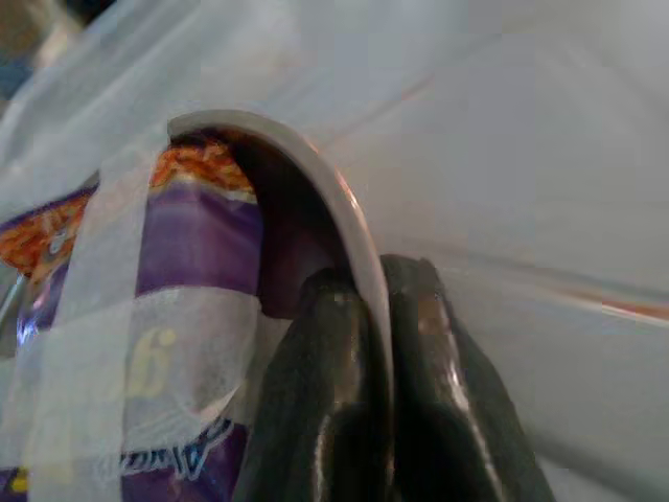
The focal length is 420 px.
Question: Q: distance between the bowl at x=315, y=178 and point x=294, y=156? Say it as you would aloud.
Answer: one centimetre

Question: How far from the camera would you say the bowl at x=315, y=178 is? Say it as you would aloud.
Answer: ten centimetres

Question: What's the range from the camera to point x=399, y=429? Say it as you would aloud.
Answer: seven centimetres

